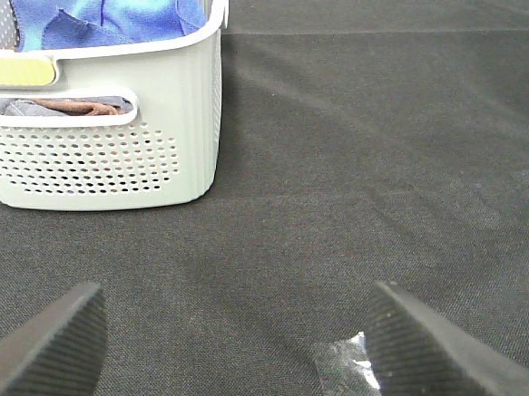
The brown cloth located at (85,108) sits 0.354 m from the gripper's fingertips.
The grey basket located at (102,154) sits 0.307 m from the gripper's fingertips.
